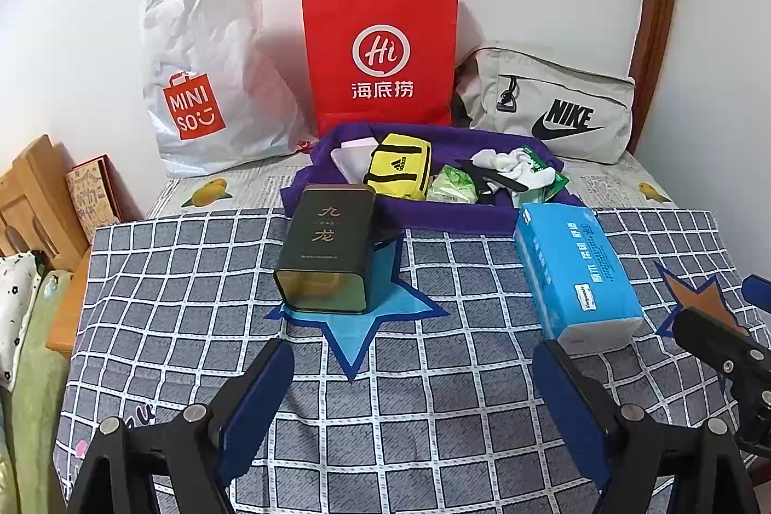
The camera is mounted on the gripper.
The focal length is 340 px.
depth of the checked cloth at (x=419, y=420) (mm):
239
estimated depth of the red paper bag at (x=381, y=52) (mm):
437
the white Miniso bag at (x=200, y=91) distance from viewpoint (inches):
13.7
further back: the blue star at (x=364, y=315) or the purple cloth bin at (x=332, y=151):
purple cloth bin
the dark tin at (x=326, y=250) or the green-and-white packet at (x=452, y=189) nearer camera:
dark tin
